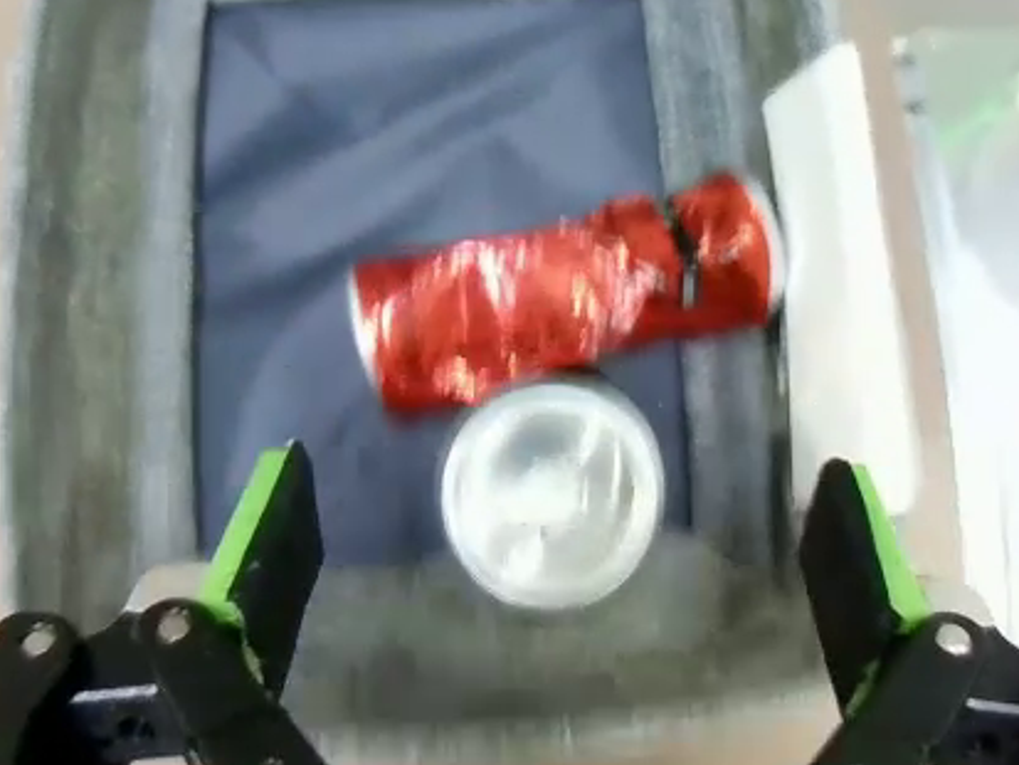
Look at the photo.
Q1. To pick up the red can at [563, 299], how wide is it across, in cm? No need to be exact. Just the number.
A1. 4

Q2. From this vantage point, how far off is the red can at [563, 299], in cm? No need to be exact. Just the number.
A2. 25

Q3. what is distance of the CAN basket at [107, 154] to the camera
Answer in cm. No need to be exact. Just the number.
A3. 27

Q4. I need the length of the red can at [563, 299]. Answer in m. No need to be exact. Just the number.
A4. 0.13

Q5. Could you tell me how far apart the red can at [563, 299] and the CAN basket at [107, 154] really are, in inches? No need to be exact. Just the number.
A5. 6

